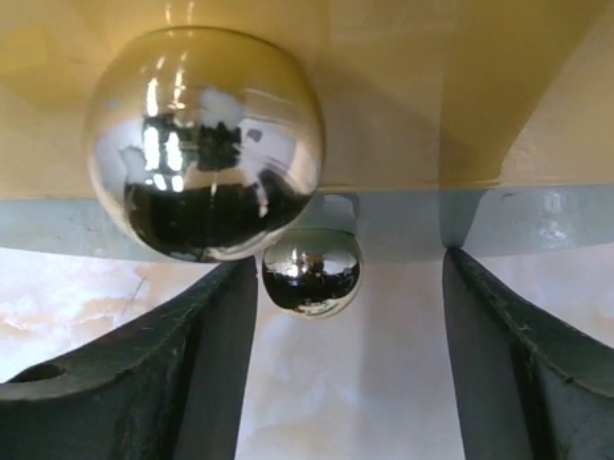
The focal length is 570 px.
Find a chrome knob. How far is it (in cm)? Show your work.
Location: (203, 122)
Endpoints: (86, 144), (323, 144)
Apparent size = 323 - 86 = 237 px
Actual size ≈ 3.0 cm
Depth = focal length × actual size / apparent size = 570 × 3.0 / 237 = 7.2 cm
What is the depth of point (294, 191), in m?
0.07
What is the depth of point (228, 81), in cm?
6.9
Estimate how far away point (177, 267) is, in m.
0.20
